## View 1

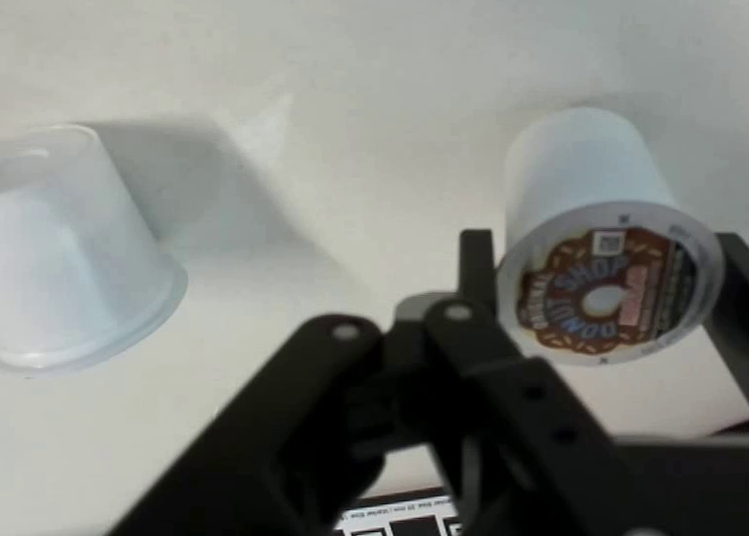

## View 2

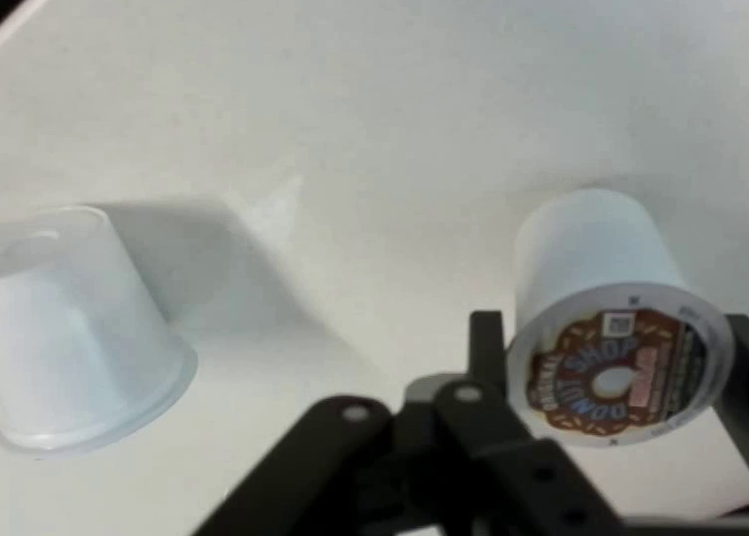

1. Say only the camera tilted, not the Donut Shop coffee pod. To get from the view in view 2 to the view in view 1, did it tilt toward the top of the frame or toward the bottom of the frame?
Toward the bottom of the frame
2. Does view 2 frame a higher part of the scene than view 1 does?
Yes
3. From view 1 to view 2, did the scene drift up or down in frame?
Down
